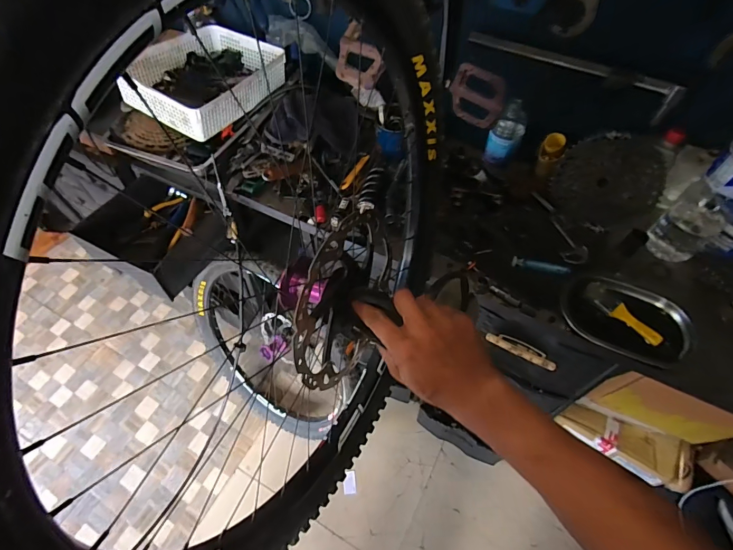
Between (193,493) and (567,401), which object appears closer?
(567,401)

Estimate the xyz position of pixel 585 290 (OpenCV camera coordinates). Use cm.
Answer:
(41.0, 2.9, 72.5)

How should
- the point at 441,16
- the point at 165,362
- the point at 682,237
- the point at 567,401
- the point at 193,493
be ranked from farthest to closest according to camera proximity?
the point at 165,362 > the point at 193,493 > the point at 567,401 > the point at 682,237 > the point at 441,16

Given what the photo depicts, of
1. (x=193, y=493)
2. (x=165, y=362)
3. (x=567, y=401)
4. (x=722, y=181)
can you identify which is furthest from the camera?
(x=165, y=362)

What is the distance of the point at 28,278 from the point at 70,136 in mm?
2141

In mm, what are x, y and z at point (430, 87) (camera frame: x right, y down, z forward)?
(87, -254, 525)

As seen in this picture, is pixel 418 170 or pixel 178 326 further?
pixel 178 326

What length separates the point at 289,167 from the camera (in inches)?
35.36

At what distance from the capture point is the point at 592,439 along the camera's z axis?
994 mm

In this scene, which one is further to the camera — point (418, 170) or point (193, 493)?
point (193, 493)

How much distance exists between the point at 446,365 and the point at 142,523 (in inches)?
56.10

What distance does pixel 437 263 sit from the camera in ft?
2.57

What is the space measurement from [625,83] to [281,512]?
35.34 inches

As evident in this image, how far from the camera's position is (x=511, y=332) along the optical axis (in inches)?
31.50

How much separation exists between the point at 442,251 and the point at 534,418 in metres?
0.46

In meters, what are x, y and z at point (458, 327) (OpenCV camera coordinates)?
(0.091, 0.052, 0.381)

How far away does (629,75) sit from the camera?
27.45 inches

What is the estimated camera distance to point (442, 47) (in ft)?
1.99

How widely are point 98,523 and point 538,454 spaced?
61.62 inches

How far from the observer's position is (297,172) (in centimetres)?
90.0

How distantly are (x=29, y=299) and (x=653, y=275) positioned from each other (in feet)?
7.48

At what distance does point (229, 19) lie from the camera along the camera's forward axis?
107.9 centimetres

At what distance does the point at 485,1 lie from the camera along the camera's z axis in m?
0.71
